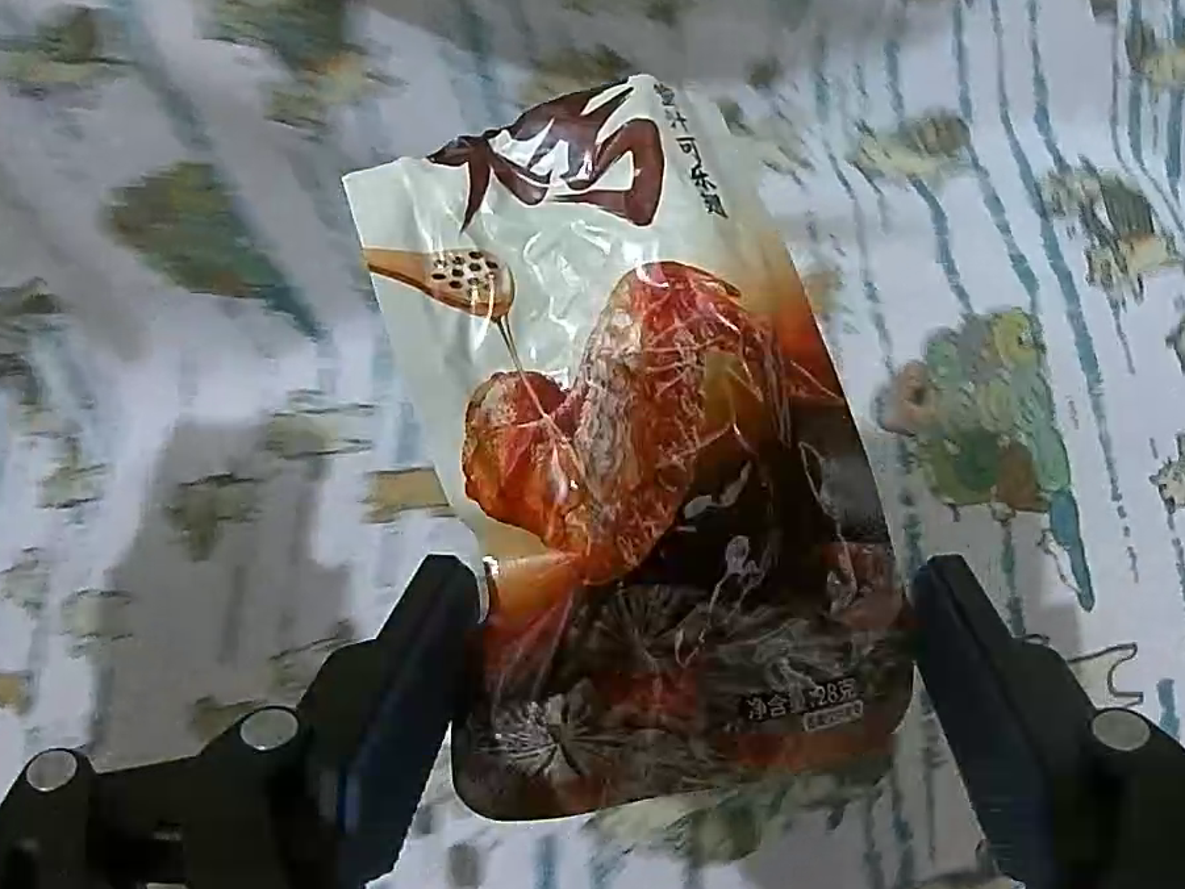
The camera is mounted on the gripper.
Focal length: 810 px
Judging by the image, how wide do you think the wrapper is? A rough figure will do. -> 6 cm.
